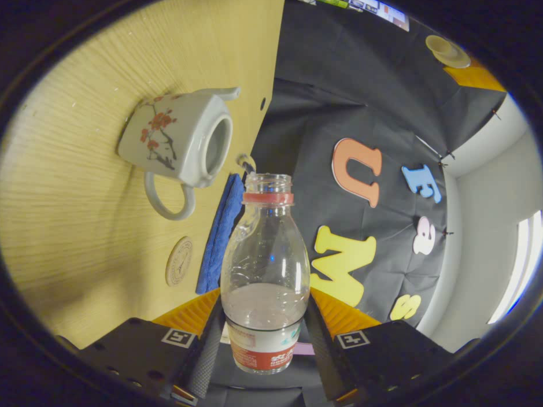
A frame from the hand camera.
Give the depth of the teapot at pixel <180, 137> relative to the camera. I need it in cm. about 8.7 cm
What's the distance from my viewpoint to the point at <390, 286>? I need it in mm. about 740 mm
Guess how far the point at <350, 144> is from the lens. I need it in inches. about 34.9 in
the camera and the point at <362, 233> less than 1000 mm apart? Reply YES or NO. YES
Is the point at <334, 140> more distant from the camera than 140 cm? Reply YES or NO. NO
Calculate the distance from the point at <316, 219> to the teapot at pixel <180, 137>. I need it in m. about 0.706 m
